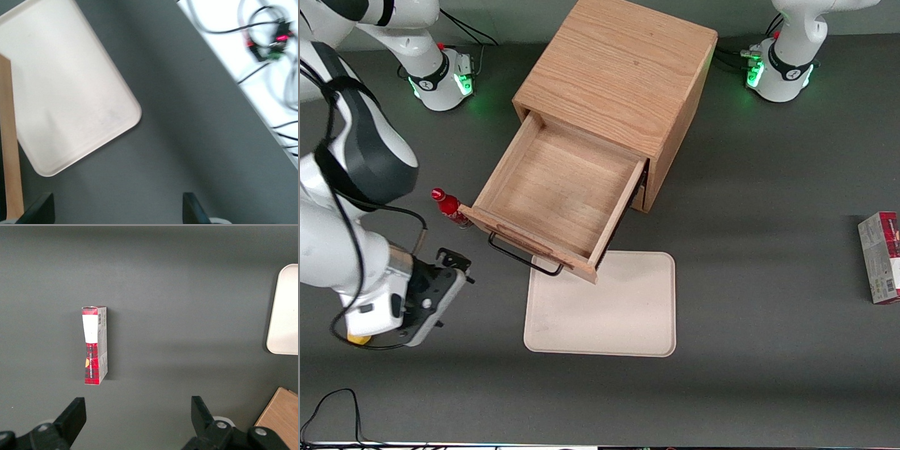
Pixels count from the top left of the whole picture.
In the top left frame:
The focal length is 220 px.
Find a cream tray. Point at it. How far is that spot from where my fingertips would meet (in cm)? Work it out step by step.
Where the fingertips would meet: at (115, 197), depth ≈ 15.5 cm
Cream tray: at (62, 87), depth ≈ 49.3 cm
Ahead = object depth − fingertip depth = 49.3 − 15.5 = 33.8 cm
Right of the fingertips ≈ -14.1 cm
Down from the fingertips ≈ -13.0 cm
Straight-line distance = √(ahead² + right² + down²) = √(33.8² + (-14.1)² + (-13.0)²) = 38.9 cm
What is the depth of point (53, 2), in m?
0.506
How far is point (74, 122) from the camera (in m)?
0.486
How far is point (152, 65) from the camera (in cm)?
48.6
